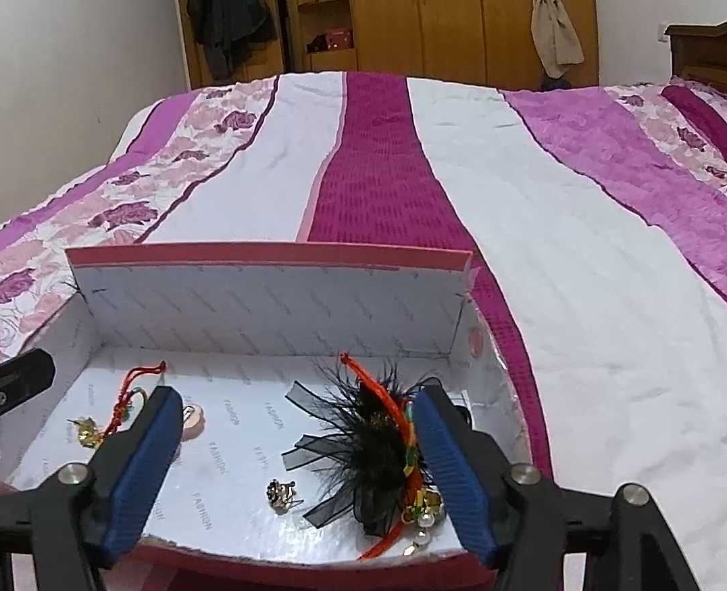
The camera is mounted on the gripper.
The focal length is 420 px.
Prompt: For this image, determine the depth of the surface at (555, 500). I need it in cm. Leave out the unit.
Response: 7.0

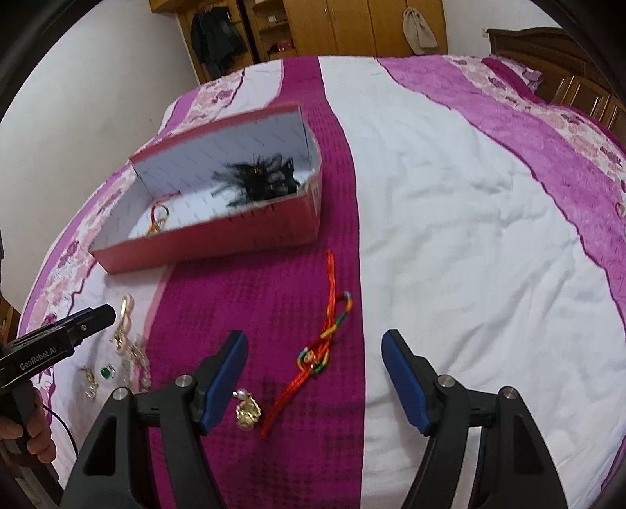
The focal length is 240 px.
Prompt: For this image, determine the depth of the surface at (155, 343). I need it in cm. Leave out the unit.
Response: 16.0

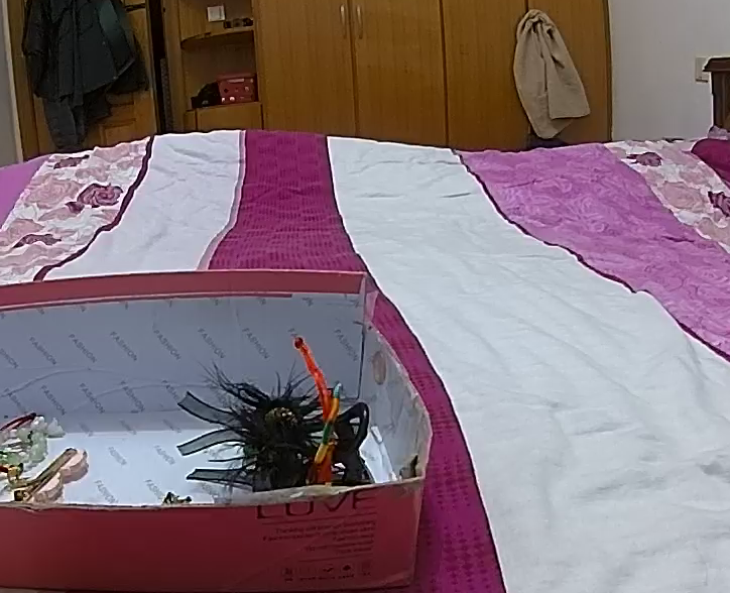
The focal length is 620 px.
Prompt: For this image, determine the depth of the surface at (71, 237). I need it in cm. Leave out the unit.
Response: 92.1

